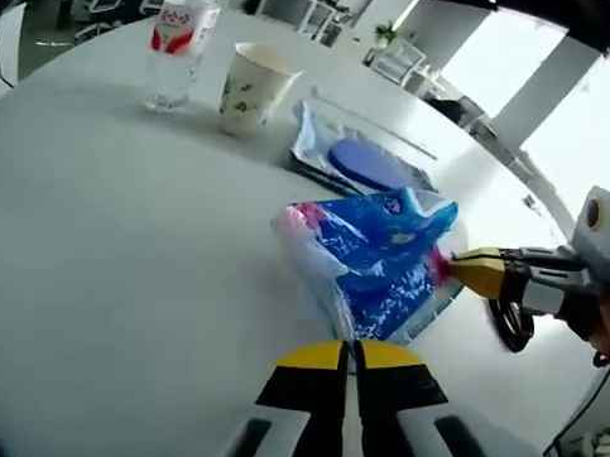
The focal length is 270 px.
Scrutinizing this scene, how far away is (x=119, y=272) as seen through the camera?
12.9 cm

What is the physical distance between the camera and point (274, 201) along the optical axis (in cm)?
22.0

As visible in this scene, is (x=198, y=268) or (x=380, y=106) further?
(x=380, y=106)

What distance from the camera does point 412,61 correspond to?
8.333 ft

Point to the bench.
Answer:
(102,245)

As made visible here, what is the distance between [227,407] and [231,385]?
13 mm

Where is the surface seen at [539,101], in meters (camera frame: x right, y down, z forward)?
(2.436, -1.386, 1.770)

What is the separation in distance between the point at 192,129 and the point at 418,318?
25.1 centimetres

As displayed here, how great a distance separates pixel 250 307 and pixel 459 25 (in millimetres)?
5368

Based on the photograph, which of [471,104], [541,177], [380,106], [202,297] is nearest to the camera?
[202,297]

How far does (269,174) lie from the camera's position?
0.237 m

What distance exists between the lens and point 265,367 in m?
0.136

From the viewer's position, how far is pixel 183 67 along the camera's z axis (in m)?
0.195

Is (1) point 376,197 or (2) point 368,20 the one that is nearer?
(1) point 376,197

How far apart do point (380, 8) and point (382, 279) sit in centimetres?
589.3

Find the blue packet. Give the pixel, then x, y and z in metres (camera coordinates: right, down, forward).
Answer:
[374, 263], at (0.044, 0.022, 0.164)

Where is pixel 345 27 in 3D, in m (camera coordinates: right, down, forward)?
(0.377, -2.343, 2.444)

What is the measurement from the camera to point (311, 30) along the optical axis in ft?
7.083

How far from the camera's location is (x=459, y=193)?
43.7 cm
